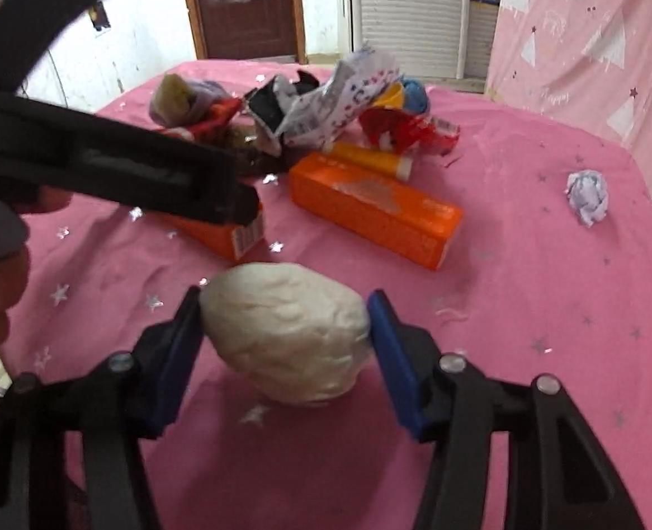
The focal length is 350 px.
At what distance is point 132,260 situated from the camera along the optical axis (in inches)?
6.66

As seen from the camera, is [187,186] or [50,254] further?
[50,254]

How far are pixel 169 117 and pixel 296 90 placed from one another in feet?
0.28

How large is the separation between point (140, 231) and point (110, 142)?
13.0 centimetres

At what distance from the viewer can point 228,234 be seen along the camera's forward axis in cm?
15.6

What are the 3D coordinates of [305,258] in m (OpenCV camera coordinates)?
(-0.010, -0.003, 0.169)

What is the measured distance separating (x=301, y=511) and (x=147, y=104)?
0.38 meters

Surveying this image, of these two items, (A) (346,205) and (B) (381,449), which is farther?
(A) (346,205)

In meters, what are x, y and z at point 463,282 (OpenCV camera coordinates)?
(0.067, 0.010, 0.159)

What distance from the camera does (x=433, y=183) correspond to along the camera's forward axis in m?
0.21

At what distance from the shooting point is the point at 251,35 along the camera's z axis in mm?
2211

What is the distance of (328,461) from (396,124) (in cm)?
17.1

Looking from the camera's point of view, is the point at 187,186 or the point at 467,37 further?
the point at 467,37

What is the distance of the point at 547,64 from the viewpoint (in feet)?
3.33

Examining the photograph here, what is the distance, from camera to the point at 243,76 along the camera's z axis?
1.108 feet

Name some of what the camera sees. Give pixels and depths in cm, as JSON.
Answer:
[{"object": "crumpled off-white paper wad", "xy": [286, 338], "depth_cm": 10.1}]

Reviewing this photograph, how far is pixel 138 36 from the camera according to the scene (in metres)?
1.75

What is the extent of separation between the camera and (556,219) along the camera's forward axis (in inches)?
7.33
